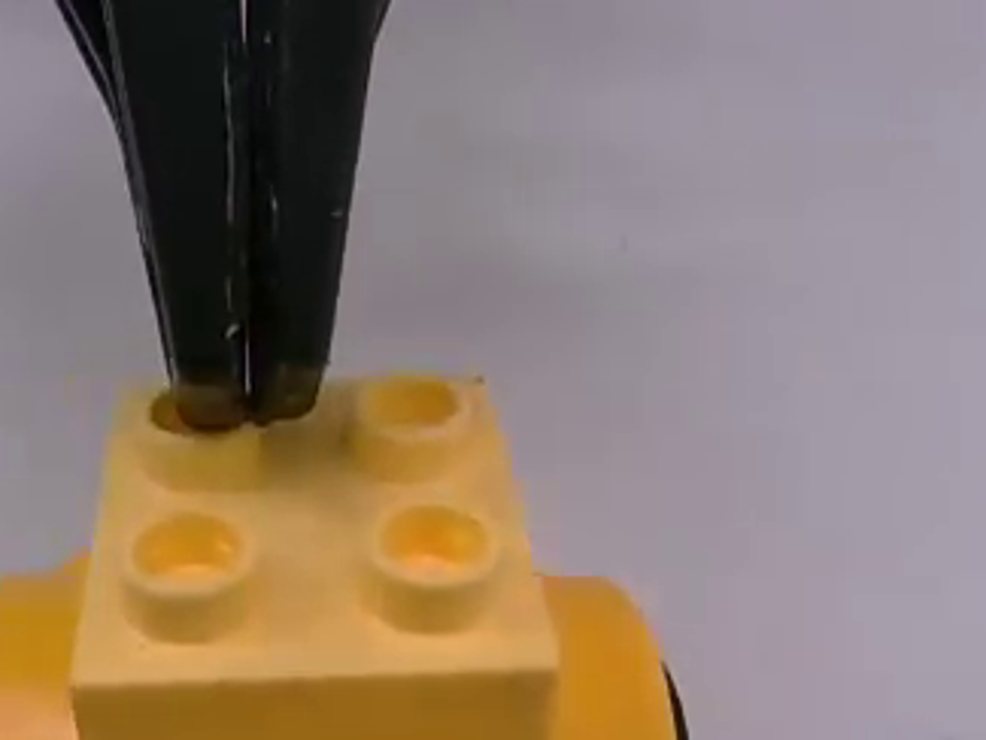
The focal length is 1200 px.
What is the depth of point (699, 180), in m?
0.206
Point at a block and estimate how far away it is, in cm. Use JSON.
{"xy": [314, 726], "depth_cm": 7.9}
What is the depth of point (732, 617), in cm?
14.0
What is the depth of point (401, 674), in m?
0.077
